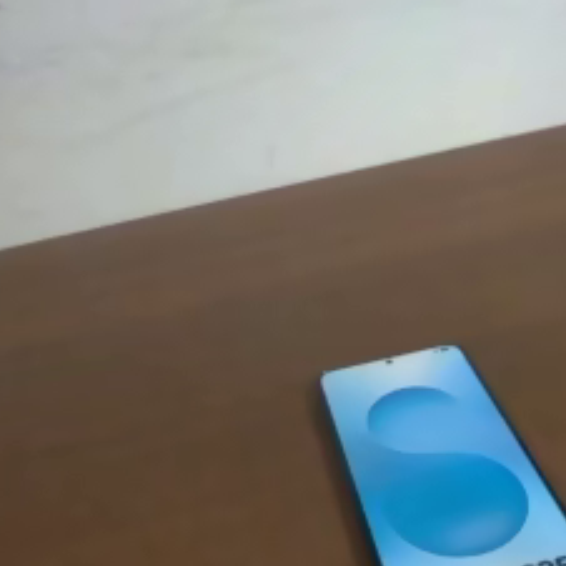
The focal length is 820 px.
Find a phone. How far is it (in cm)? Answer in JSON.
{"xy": [489, 564], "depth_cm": 29.6}
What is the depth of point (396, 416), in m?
0.374
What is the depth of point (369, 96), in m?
0.627
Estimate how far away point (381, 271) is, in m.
0.506
